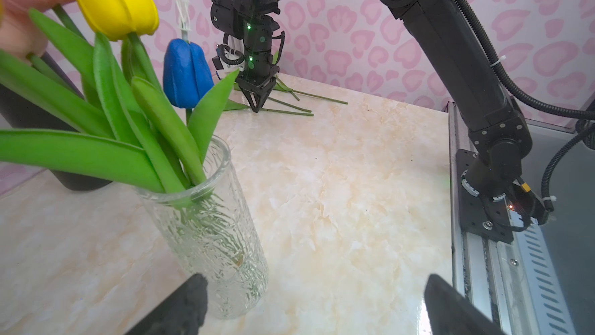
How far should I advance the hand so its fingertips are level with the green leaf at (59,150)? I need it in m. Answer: 0.026 m.
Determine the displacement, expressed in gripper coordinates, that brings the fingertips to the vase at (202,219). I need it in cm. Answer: 8.0 cm left, then 2.4 cm down, then 6.9 cm forward.
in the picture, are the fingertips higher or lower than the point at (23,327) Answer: Higher.
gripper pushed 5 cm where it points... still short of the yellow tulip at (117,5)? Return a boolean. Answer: True
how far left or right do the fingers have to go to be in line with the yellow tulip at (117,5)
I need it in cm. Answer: 9.6 cm left.
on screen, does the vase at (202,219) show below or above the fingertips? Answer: Above.
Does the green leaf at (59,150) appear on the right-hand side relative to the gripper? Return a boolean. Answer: False
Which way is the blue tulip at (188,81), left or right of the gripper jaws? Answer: Left.
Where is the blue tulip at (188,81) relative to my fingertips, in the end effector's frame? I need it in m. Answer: 0.082 m left, then 0.062 m up, then 0.097 m forward.
